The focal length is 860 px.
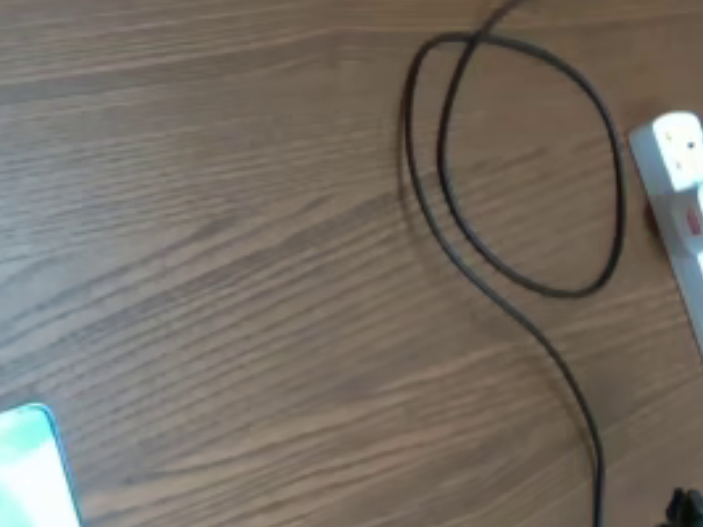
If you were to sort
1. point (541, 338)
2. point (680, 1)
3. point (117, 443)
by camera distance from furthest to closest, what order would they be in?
point (680, 1)
point (541, 338)
point (117, 443)

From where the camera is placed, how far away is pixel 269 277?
1.615 ft

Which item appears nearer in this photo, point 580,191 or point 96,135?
point 96,135

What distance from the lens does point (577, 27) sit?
2.235 feet

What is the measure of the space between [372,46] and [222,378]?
0.798 feet

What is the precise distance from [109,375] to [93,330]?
2.4 centimetres

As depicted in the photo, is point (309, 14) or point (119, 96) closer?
point (119, 96)

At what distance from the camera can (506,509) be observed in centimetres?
55.8

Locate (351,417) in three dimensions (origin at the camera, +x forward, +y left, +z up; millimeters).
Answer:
(507, 1, -90)

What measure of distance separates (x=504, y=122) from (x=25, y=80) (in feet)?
1.097

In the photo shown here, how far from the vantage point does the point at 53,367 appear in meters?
0.415

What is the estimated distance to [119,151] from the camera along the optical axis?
456 mm

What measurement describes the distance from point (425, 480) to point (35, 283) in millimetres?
260

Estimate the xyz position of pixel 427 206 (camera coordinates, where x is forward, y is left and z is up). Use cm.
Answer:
(56.7, -4.8, 3.7)

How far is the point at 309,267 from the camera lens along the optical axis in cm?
50.9

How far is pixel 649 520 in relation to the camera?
626mm

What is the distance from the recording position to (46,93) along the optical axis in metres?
0.439

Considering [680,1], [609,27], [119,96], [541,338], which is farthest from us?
[680,1]

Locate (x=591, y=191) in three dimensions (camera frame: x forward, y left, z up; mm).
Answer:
(655, -174, 54)

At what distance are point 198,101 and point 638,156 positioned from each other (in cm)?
36.5

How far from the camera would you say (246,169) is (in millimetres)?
497

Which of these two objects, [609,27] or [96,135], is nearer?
[96,135]

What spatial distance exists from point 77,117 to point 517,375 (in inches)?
12.87
